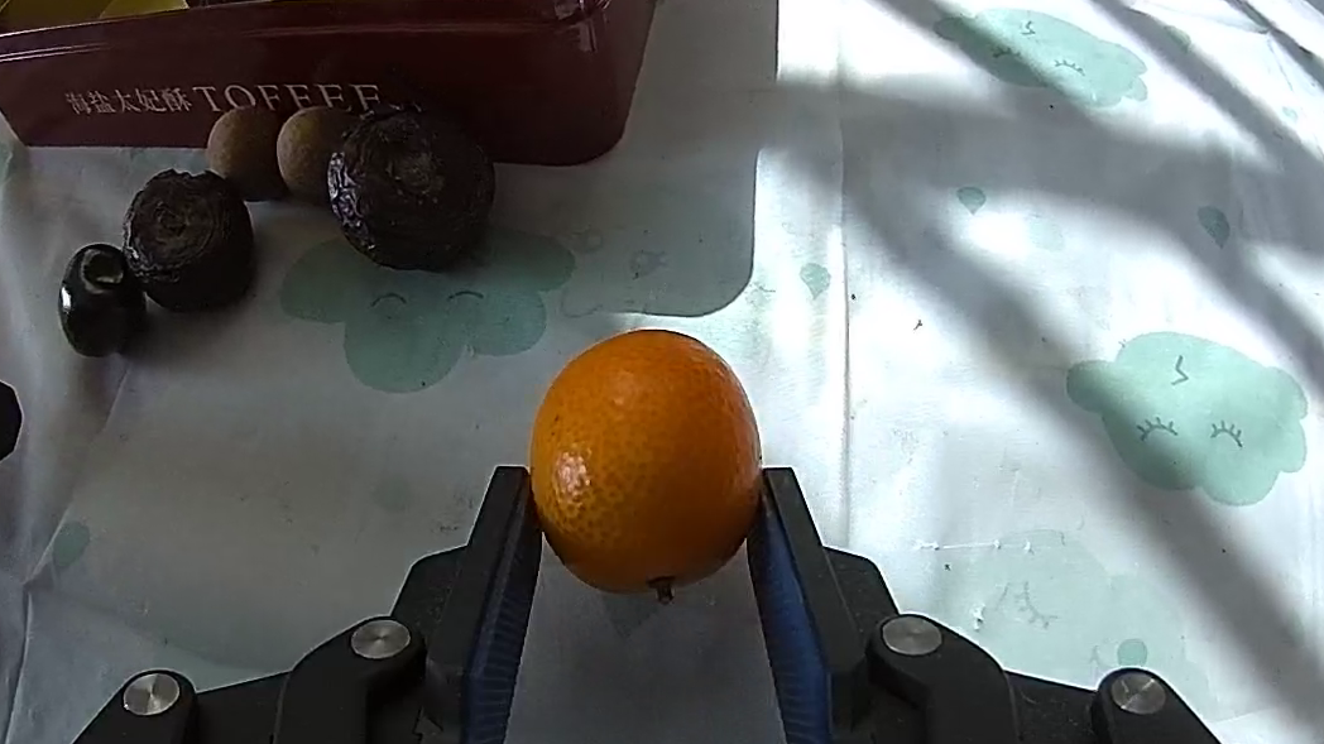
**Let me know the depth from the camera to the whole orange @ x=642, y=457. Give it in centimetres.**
I'd say 10.1 centimetres.

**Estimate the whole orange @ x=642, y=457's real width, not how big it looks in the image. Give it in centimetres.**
3.3 centimetres, roughly.

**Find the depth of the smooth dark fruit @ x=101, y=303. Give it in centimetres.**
It's 15.2 centimetres away.

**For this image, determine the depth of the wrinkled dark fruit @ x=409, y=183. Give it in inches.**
It's about 6.4 inches away.

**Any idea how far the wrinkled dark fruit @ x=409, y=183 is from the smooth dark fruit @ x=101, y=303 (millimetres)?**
Around 83 millimetres, point to point.

